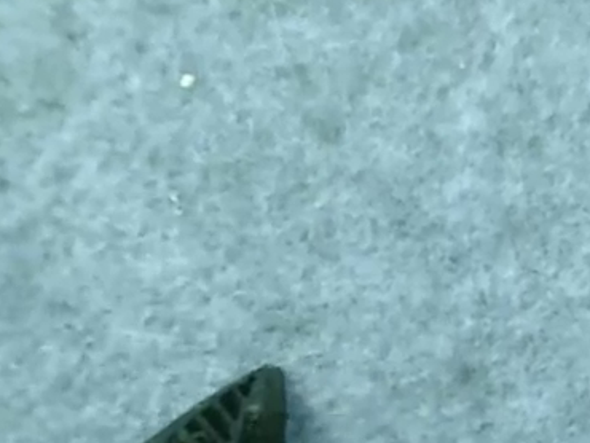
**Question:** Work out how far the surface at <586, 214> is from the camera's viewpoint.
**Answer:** The camera is 11.8 cm from the surface at <586, 214>.

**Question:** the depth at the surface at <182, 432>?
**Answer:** It's about 10.1 cm away.

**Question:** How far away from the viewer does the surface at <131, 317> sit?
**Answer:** Its depth is about 11.4 cm.

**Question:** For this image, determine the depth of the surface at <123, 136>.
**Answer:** Approximately 11.0 cm.

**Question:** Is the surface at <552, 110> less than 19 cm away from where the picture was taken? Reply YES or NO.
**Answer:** YES

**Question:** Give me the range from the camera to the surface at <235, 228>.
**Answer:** Looks like 11.2 cm.

